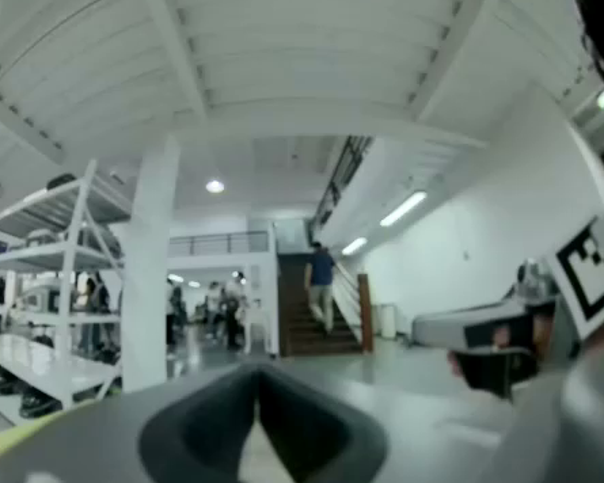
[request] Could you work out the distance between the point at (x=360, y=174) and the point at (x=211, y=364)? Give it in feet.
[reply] about 11.6 feet
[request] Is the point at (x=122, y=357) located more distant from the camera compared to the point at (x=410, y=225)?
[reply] no
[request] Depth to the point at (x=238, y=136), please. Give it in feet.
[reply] about 5.7 feet
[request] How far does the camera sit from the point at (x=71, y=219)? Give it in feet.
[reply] about 3.4 feet
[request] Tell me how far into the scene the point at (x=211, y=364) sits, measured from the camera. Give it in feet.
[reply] about 7.4 feet
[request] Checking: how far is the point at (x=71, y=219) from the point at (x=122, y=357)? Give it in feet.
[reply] about 4.2 feet
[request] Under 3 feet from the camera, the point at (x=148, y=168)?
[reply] no
